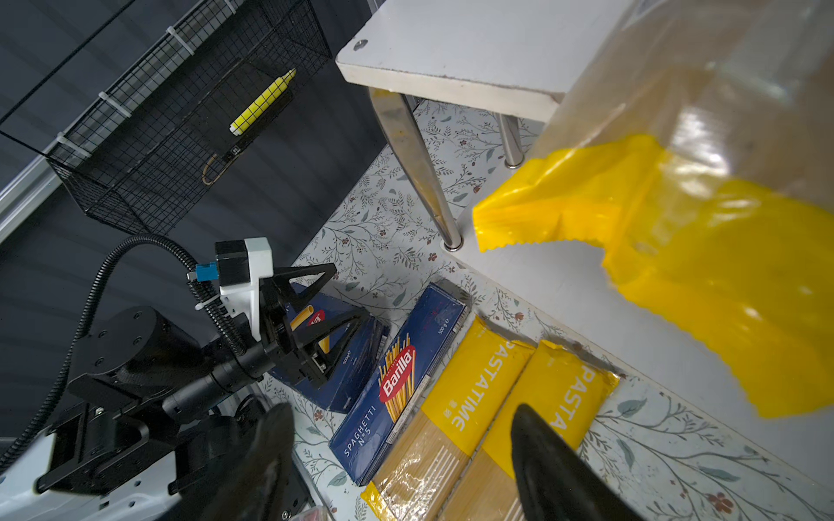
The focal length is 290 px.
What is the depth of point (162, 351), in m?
0.24
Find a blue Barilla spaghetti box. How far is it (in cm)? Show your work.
Location: (363, 440)
Endpoints: (374, 371), (415, 395)
Span in pixels = √((415 − 374)² + (395 − 371)²) = 48 px
Real span ≈ 7.0 cm
Depth = focal length × real span / span in pixels = 290 × 7.0 / 48 = 42.3 cm
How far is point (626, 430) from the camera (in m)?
0.32
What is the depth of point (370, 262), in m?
0.58
